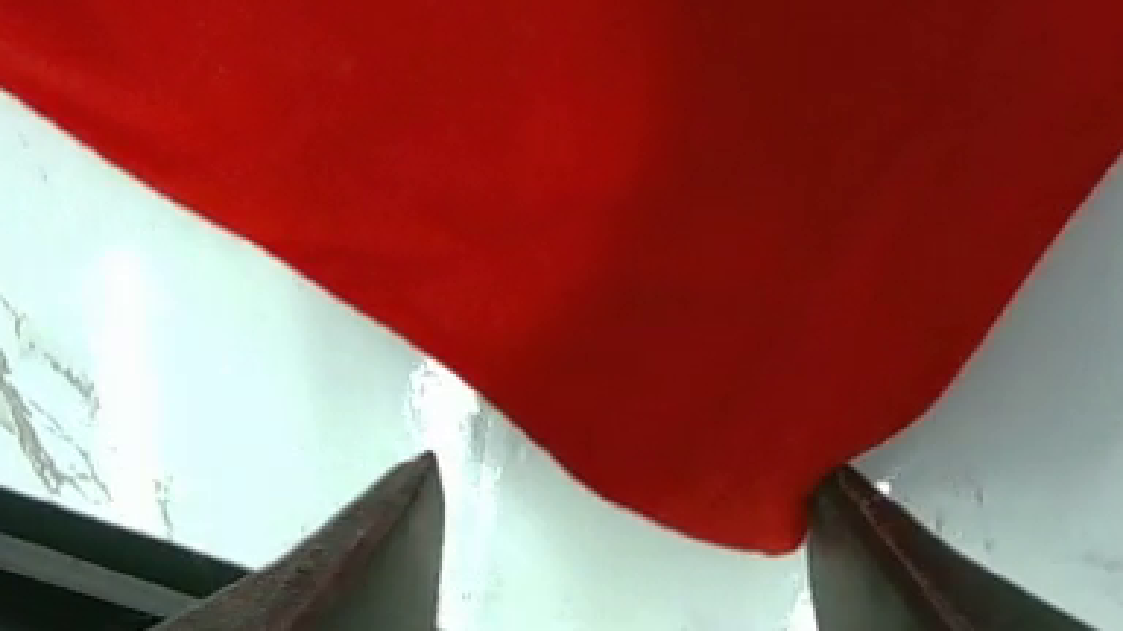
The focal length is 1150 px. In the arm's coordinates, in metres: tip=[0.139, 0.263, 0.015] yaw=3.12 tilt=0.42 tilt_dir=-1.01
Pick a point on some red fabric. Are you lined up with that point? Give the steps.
Red fabric: at (665, 7)
Spot straight below the gripper: (633, 465)
Gap right in the image: about 0.004 m
Gap up in the image: about 0.061 m
Image right, in the arm's axes = (cos(yaw), sin(yaw)) = (cos(3.12), sin(3.12)) = (-1.000, 0.022)
Image up, in the arm's axes = (-sin(yaw), cos(yaw)) = (-0.022, -1.000)
Move = gap right * image right + gap up * image up = 0.004 * (-1.000, 0.022) + 0.061 * (-0.022, -1.000) = (-0.005, -0.061) m
New position = tip + move = (0.139, 0.263) + (-0.005, -0.061) = (0.134, 0.202) m
Length of the move = sqrt((-0.005)^2 + (-0.061)^2) = 0.061 m
Lined up (within 0.02 m)? 0.061 >= 0.02, so no
